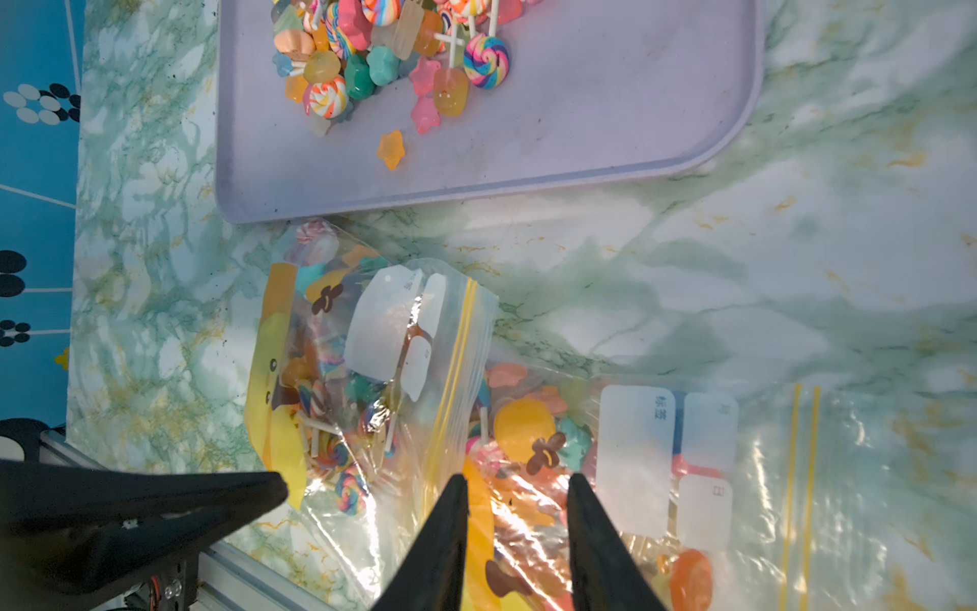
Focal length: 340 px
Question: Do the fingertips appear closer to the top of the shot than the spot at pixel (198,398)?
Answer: no

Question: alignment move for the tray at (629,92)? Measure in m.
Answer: 0.057 m to the right, 0.097 m up

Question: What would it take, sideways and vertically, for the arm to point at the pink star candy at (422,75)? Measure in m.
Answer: 0.054 m to the left, 0.109 m up

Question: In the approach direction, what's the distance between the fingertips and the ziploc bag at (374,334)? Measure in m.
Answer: 0.088 m

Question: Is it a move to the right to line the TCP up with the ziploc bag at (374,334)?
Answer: no

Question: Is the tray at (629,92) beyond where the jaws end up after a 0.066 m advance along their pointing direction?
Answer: yes

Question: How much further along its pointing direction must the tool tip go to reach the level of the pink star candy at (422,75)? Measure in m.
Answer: 0.180 m

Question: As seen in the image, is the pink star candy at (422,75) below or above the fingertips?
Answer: above

